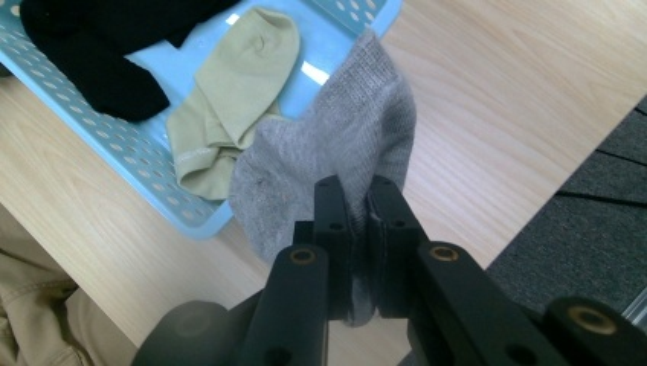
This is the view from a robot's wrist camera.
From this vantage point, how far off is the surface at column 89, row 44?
12.0 inches
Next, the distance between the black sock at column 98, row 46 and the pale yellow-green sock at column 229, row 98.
5.6 inches
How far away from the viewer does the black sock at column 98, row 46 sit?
12.0 inches
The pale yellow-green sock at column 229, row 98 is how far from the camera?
11.2 inches
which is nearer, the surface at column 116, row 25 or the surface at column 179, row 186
the surface at column 179, row 186
